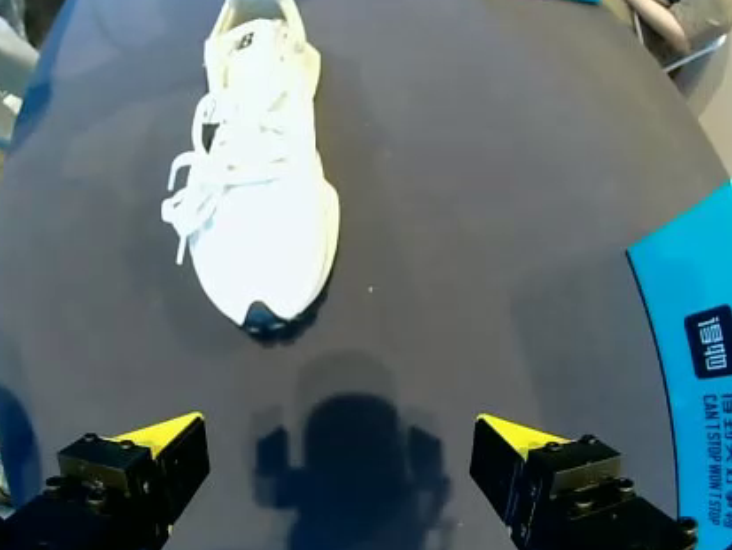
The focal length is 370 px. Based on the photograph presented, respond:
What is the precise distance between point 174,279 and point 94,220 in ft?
0.37

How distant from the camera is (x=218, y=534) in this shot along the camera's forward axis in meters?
0.21

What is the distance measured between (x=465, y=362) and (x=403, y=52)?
0.31 m

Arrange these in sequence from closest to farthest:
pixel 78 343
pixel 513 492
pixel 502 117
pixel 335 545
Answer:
pixel 513 492 < pixel 335 545 < pixel 78 343 < pixel 502 117

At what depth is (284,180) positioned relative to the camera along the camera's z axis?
8.51 inches

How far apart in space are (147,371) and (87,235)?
14.4 centimetres

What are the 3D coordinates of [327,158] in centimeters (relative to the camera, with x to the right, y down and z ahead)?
(-3.1, -9.7, 29.9)

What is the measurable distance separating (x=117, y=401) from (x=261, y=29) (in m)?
0.32

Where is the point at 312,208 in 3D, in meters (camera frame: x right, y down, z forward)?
(-0.032, -0.040, 0.221)

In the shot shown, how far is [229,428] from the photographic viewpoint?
0.23 metres

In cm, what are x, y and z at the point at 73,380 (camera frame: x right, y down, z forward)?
(-24.3, 8.7, 23.2)

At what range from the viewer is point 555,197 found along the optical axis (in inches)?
11.85

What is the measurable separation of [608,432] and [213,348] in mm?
324

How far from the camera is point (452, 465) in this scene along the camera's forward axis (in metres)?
0.23

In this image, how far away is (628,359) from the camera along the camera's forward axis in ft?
0.86

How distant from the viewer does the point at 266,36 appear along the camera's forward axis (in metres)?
0.24

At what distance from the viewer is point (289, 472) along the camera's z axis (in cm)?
22.9

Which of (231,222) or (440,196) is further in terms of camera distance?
(440,196)

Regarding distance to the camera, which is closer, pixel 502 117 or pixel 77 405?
pixel 77 405

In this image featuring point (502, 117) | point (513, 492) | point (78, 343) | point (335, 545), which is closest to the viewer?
point (513, 492)

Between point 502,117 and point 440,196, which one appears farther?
point 502,117

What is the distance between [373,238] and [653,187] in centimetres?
32.6

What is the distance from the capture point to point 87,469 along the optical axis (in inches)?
2.25
